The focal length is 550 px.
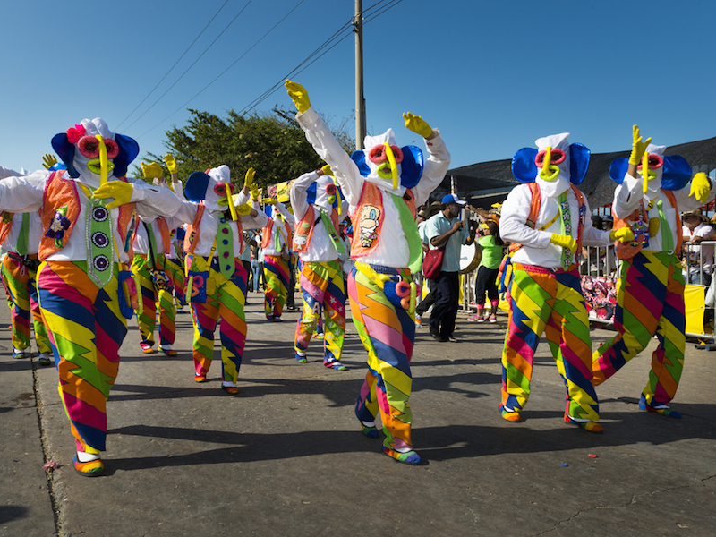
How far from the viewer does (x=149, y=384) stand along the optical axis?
5.21 meters

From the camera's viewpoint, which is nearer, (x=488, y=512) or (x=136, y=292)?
(x=488, y=512)

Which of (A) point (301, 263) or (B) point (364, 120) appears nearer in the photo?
(A) point (301, 263)

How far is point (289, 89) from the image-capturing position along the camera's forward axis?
323cm

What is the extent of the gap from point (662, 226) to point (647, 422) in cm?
153

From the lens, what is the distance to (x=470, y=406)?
179 inches

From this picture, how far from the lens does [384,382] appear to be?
3.31m

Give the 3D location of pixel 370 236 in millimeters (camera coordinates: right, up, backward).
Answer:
(80, 199, -3422)

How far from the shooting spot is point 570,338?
396cm

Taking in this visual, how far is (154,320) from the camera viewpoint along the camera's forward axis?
6.96 meters

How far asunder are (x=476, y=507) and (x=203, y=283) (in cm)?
306

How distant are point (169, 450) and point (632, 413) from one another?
3.52m

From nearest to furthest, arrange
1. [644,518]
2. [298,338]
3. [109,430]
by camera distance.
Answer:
[644,518] < [109,430] < [298,338]

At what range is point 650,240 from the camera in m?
4.38

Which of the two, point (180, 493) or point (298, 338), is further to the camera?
point (298, 338)

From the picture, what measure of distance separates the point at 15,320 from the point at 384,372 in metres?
5.00

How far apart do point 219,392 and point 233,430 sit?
1089mm

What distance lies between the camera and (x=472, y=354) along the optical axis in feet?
22.1

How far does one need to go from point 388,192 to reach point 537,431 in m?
2.02

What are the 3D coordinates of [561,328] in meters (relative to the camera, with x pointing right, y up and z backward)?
(1.49, -0.44, -4.05)

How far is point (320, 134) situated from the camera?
10.9 ft

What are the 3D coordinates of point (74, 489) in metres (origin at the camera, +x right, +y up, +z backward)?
(-1.52, -1.18, -2.88)

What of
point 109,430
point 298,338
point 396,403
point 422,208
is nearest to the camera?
point 396,403
